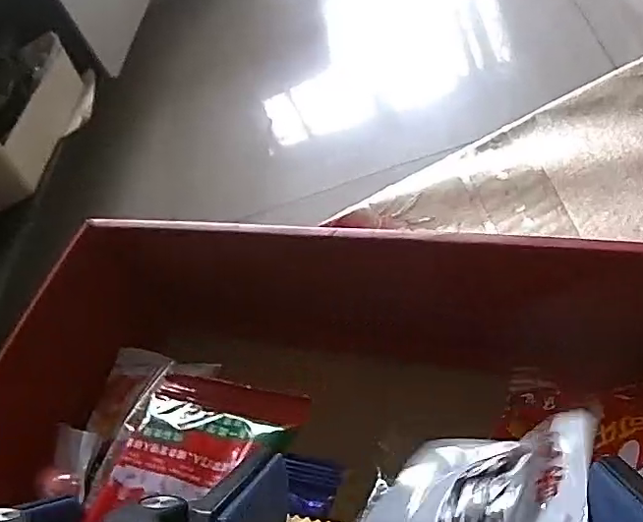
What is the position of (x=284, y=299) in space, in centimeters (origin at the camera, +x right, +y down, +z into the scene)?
(-1.4, 1.5, 28.6)

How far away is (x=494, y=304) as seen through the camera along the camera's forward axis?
227 millimetres

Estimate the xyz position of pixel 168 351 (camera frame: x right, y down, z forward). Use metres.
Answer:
(-0.071, 0.040, 0.331)

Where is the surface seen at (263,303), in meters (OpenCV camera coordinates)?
(-0.023, 0.017, 0.296)

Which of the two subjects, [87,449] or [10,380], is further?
[10,380]

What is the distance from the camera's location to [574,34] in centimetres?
84.2

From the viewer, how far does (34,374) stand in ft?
0.94

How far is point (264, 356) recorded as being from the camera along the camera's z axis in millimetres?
306

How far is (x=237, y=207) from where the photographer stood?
0.88 metres

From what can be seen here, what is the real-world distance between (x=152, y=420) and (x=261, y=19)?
1103 mm

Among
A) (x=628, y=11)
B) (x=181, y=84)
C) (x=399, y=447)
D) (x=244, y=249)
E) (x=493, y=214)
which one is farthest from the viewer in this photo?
(x=181, y=84)

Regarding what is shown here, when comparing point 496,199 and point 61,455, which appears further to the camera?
point 496,199

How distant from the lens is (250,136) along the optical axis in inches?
38.39

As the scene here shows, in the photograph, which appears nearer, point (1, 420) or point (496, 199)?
point (1, 420)

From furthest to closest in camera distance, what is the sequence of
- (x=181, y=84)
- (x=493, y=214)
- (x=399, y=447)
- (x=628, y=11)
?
(x=181, y=84), (x=628, y=11), (x=493, y=214), (x=399, y=447)

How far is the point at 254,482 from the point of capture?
0.375ft

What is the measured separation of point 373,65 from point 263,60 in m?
0.22

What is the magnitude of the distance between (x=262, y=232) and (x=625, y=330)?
0.13m

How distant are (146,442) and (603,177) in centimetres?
20.8

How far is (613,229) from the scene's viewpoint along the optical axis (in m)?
0.27

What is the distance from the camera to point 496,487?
0.12m

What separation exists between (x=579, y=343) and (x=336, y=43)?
2.965 ft

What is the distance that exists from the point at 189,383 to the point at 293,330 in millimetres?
68
